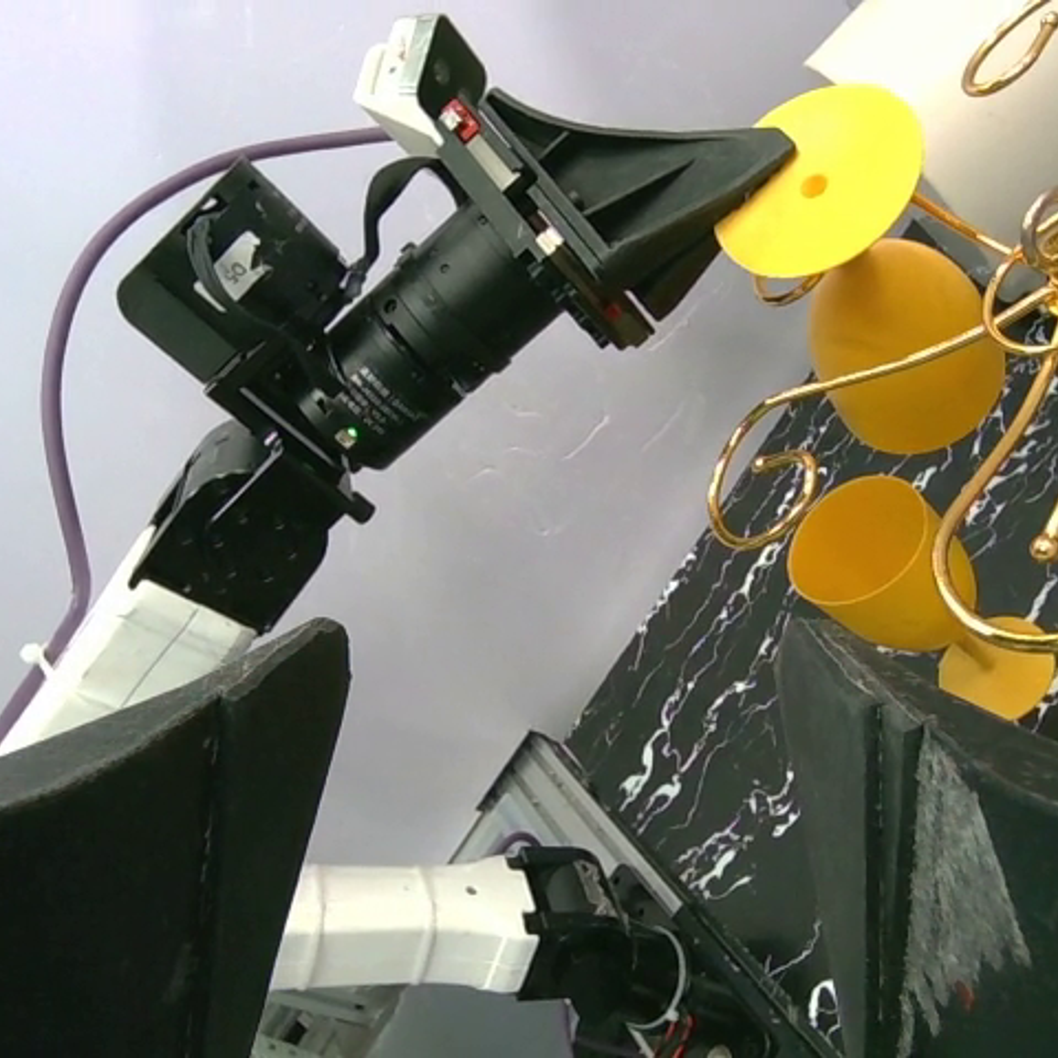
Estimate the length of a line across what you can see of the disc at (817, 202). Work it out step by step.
Real size ≈ 7.2 cm
Edge pixels: (788, 276), (866, 84)
Apparent size = √((866 - 788)² + (276 - 84)²) = 207 px
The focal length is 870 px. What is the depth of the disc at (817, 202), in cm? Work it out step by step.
Depth = focal length × real size / apparent size = 870 × 7.2 / 207 = 30.3 cm
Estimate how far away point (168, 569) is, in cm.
33.5
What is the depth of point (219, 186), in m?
0.29
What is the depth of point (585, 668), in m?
0.85
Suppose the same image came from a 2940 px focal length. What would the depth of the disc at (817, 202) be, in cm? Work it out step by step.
Depth = focal length × real size / apparent size = 2940 × 7.2 / 207 = 102.3 cm
